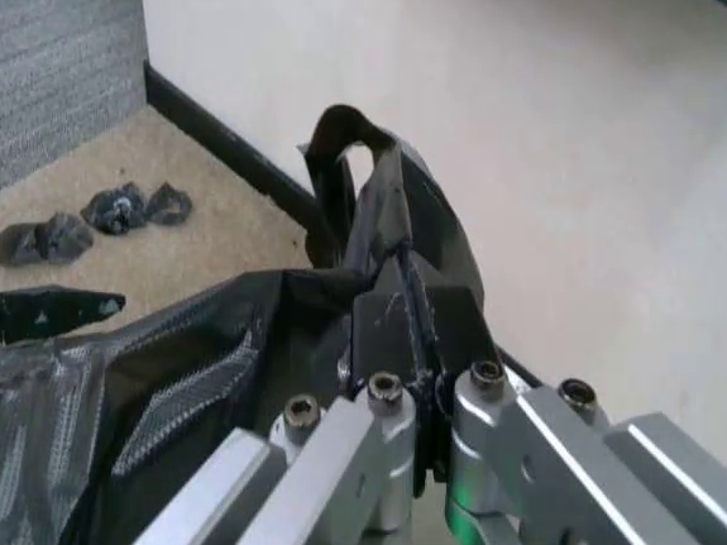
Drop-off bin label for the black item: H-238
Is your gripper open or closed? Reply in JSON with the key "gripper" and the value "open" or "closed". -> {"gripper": "closed"}
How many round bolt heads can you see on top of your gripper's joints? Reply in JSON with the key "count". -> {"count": 4}
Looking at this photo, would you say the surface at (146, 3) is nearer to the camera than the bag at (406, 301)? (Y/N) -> N
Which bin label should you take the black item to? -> H-238
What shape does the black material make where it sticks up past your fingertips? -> A curved loop
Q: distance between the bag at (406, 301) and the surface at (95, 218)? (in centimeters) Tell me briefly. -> About 58.7 centimetres.
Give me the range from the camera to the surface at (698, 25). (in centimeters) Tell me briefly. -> Maybe 31.6 centimetres.
